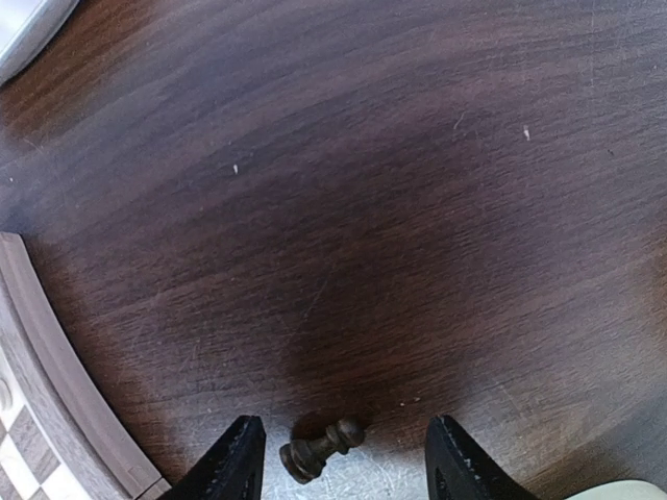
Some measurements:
distance from camera to the spot at pixel (348, 209)? A rough figure will do.
=> 0.12 metres.
Say the depth of the spot at pixel (93, 406). A rough figure will do.
=> 0.11 metres.
What distance separates the spot at pixel (374, 111) from the camera? A rough figure will do.
=> 0.12 metres.
Give me the depth of the spot at pixel (293, 334). A rough figure will do.
=> 0.11 metres.
what is distance of the spot at pixel (578, 283) to the camera
A rough figure will do.
=> 0.11 metres.
Looking at this photo, what's the depth of the spot at pixel (267, 208)? A rough figure will do.
=> 0.12 metres.
Checking: how far is the spot at pixel (173, 354) from my camera right now? A rough figure will do.
=> 0.12 metres.
